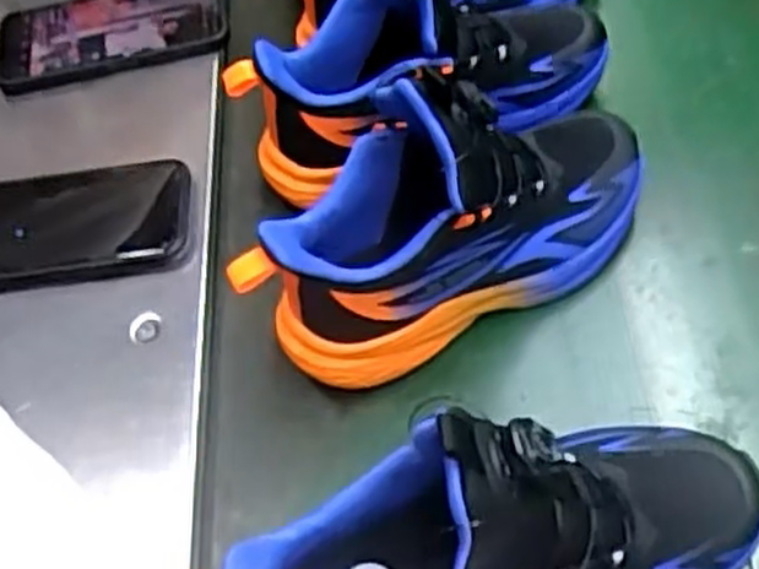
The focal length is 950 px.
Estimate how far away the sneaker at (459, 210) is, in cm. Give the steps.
Edge pixels: (586, 110), (338, 389)
Actual size parallel to the image plane: about 20.2 cm
Apparent size = sqrt((586 - 338)^2 + (389 - 110)^2) = 373 px
Distance = focal length * actual size / apparent size = 950 * 20.2 / 373 = 51.4 cm
